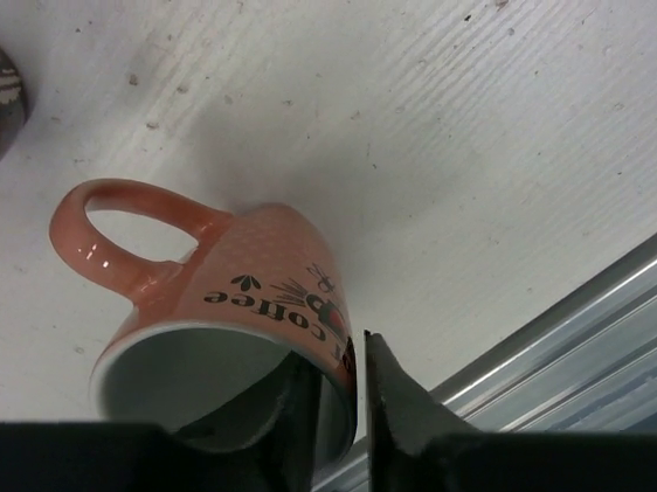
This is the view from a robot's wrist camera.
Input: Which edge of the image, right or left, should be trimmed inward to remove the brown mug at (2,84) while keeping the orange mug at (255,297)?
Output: left
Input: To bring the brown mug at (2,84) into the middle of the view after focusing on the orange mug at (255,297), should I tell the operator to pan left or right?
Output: left
